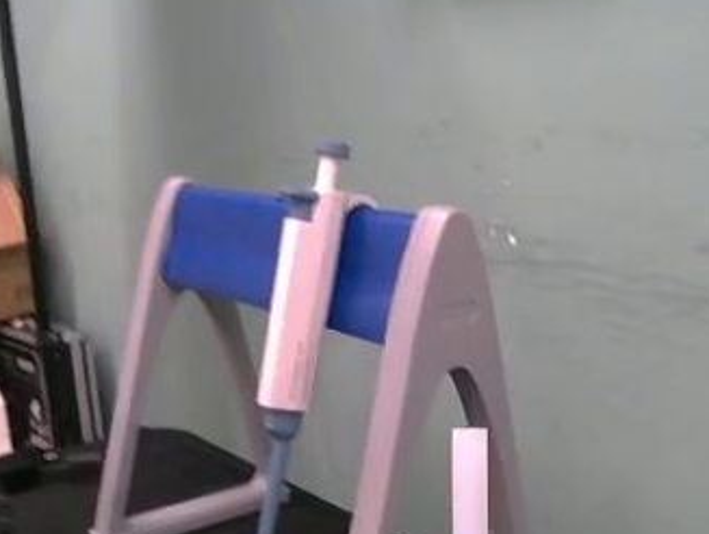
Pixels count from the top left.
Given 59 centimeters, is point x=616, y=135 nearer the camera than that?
no
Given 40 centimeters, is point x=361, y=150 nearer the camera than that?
no
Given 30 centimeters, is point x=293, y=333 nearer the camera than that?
no
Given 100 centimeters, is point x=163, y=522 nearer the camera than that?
yes
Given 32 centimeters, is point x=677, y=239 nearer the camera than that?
no
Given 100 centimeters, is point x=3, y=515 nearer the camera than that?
yes
